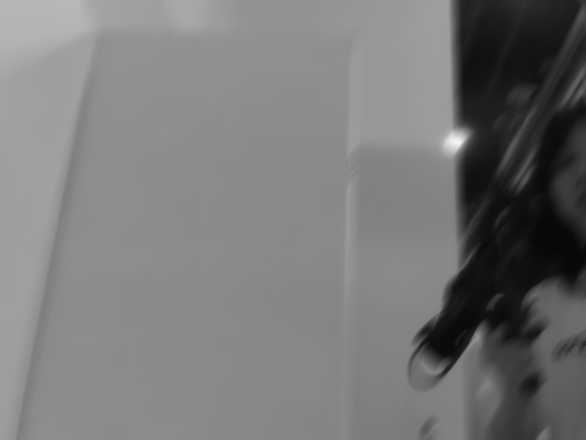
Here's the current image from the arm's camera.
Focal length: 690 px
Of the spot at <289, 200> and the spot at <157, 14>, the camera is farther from the spot at <157, 14>.
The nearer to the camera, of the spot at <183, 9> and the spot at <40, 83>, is the spot at <40, 83>.
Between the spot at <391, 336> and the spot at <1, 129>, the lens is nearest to the spot at <1, 129>.
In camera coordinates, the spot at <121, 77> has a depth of 101.8 centimetres.
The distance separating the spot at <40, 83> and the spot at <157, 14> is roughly 65.8 centimetres.
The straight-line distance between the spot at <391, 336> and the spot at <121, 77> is 116.6 centimetres.
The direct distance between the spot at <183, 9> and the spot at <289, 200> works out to 94.3 centimetres.
